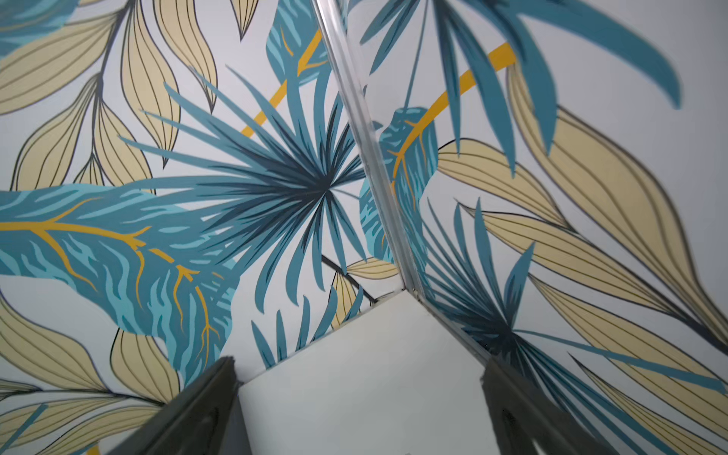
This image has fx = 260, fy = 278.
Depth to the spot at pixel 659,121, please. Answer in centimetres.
Close to 16.0 cm.
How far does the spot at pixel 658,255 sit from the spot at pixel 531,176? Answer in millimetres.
roughly 107 mm
